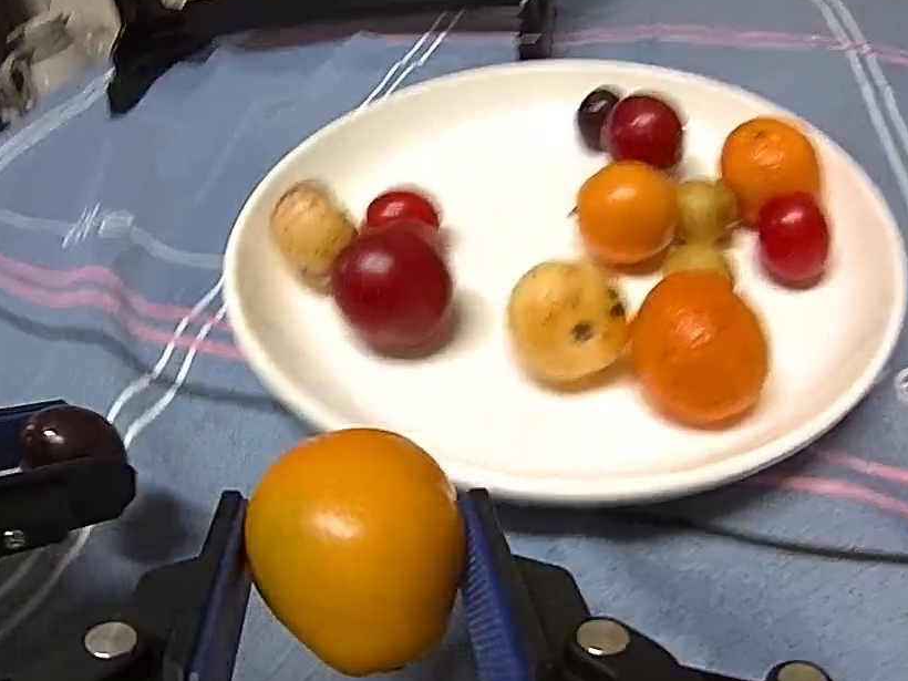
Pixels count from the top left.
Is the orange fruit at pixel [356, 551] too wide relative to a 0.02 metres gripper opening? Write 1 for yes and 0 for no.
1
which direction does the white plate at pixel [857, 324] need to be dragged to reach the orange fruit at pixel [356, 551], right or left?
left
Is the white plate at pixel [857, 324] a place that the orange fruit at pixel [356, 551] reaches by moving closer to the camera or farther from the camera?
farther
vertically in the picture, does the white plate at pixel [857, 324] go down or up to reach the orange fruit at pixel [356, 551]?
down
